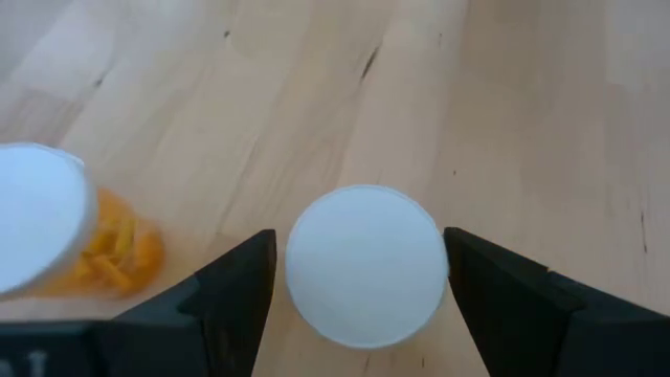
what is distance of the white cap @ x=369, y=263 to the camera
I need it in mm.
90 mm.
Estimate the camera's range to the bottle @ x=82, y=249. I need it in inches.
3.8 in.
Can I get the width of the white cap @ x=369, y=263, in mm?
43 mm.
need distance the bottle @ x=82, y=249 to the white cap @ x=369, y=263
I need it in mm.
81 mm.
